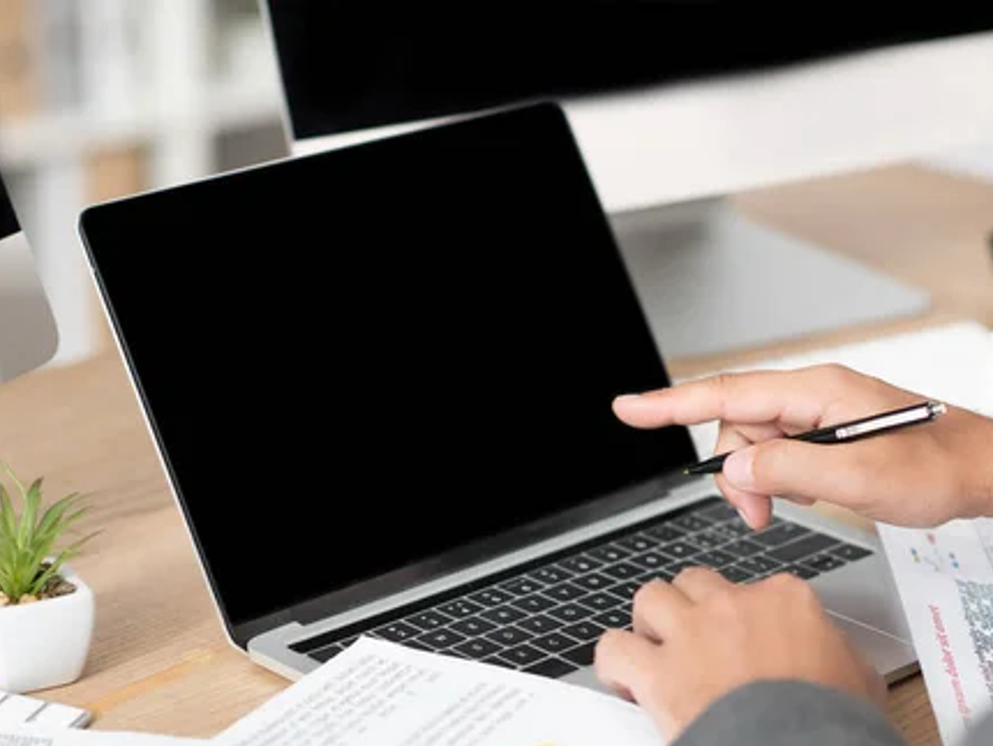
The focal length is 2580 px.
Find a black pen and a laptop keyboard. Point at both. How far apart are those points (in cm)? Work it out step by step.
Black pen: pixel (844, 433), depth ≈ 111.8 cm
Laptop keyboard: pixel (592, 590), depth ≈ 114.0 cm
Difference across the image ≈ 12.8 cm
Depth difference = 114.0 − 111.8 = 2.2 cm
Straight-line distance = √(difference across the image² + depth difference²) = √(12.8² + 2.2²) = 13.0 cm
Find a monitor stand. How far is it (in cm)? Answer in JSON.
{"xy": [744, 282], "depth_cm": 152.2}
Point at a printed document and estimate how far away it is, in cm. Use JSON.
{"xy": [959, 615], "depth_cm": 110.2}
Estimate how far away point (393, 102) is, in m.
1.32
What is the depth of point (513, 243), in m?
1.23
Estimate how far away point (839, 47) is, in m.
1.45
